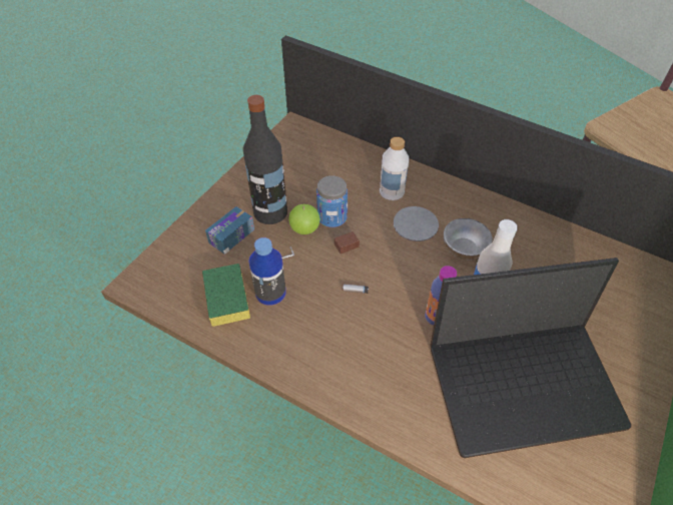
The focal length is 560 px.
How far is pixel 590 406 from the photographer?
0.96m

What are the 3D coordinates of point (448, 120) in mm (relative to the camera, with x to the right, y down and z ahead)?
(251, -296, 1240)

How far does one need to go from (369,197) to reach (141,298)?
535 mm

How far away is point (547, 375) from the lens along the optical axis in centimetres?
99.9

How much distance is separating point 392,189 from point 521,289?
426mm

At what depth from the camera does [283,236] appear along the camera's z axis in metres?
1.22

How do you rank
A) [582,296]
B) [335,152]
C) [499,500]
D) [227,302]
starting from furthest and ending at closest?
[335,152] > [227,302] > [582,296] > [499,500]

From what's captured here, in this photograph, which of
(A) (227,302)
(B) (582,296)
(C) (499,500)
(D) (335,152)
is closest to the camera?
(C) (499,500)

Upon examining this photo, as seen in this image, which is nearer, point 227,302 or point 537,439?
point 537,439

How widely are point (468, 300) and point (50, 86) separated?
237.0cm

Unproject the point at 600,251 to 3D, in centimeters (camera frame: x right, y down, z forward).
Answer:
(58.0, -0.1, 119.6)

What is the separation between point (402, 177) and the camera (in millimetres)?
1241

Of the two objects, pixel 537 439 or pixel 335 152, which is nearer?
pixel 537 439

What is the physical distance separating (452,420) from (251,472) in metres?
0.77

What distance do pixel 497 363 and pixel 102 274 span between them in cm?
142.6

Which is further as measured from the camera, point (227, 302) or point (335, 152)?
point (335, 152)

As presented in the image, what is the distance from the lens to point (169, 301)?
111.7cm

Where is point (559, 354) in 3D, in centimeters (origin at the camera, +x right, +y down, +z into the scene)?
(41.8, 19.1, 102.5)

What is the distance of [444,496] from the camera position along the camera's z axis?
4.837 ft

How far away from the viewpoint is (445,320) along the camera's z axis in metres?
0.98

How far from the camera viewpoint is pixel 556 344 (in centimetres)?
103.9

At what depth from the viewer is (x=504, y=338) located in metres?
1.05

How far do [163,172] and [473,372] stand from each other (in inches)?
64.34
